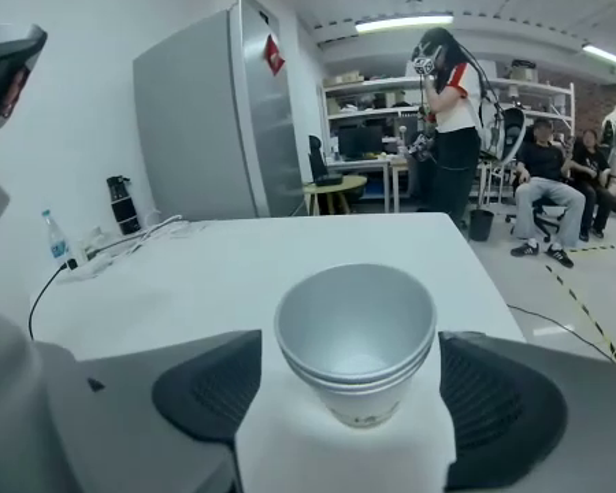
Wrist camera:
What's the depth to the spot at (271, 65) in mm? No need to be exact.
approx. 684 mm
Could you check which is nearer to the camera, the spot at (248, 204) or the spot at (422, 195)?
the spot at (248, 204)
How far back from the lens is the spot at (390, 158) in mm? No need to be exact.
approx. 2312 mm
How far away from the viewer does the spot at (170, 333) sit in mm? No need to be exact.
approx. 274 mm
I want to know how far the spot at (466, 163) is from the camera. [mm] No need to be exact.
approx. 880 mm
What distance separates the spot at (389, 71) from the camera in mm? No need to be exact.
approx. 3124 mm
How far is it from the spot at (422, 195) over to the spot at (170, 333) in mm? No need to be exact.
approx. 2017 mm
